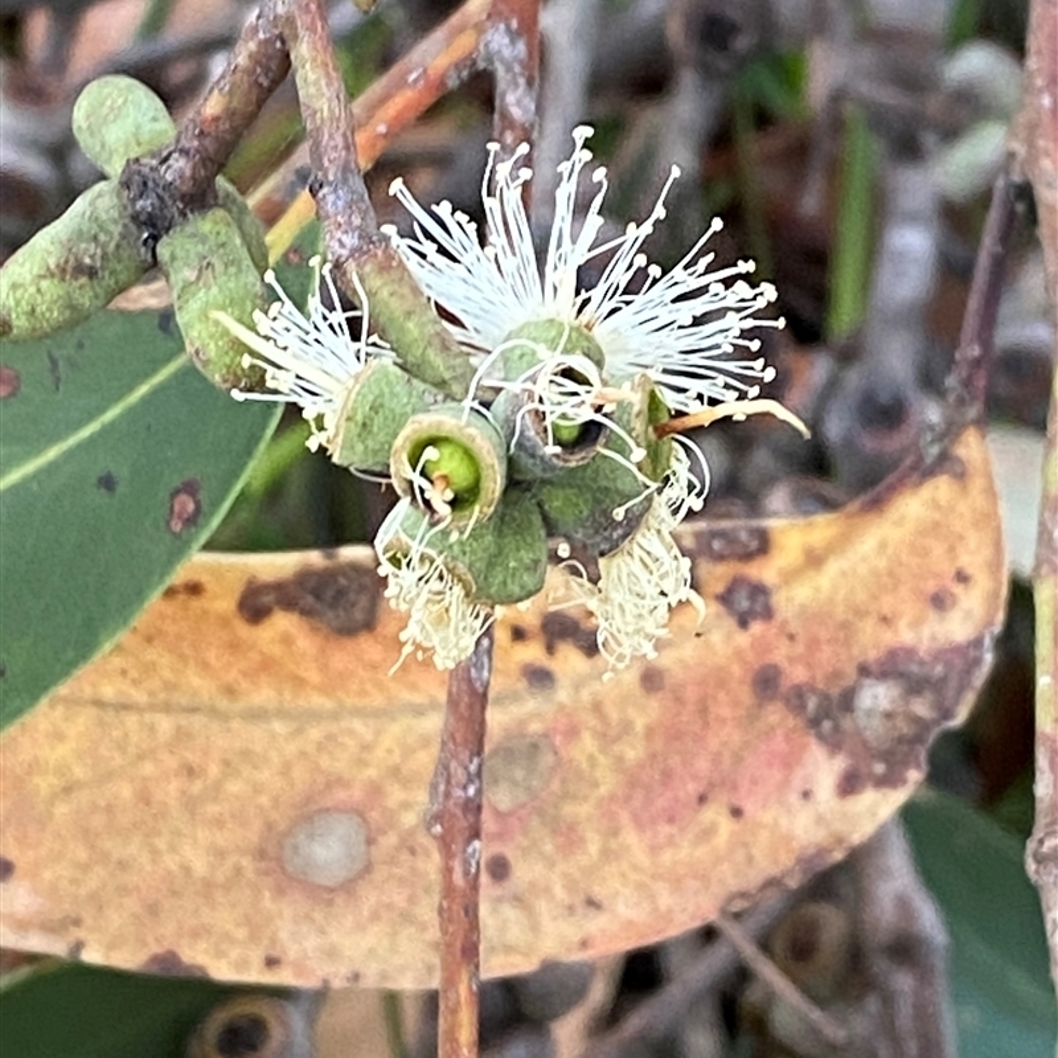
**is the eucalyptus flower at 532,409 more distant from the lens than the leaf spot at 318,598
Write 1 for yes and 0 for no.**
0

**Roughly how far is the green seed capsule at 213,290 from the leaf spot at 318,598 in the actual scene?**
5.1 centimetres

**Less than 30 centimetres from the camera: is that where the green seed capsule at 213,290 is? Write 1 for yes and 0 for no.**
1

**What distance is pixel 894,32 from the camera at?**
22.3 centimetres

